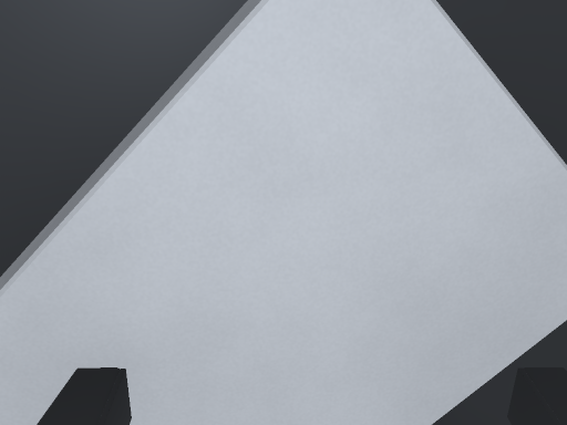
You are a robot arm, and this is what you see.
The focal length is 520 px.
the spot at pixel 405,141 depth from viewpoint:
92 millimeters
depth to the spot at pixel 177,354:
106 millimeters
the spot at pixel 294,418 to the spot at pixel 120,265 depth separation:
20 millimeters
